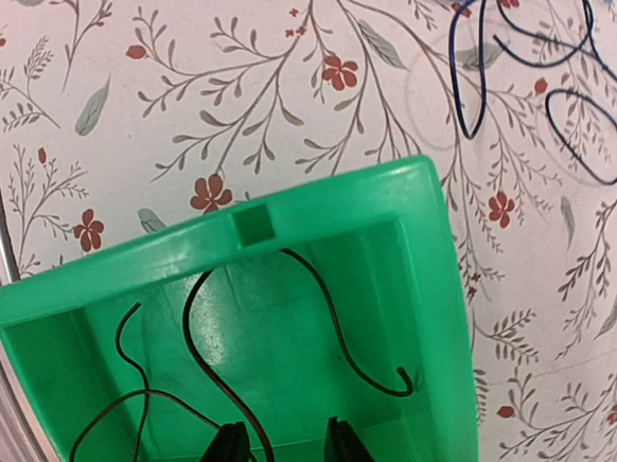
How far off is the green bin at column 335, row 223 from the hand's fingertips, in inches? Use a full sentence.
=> Measured at the fingertips, my distance to the green bin at column 335, row 223 is 2.6 inches.
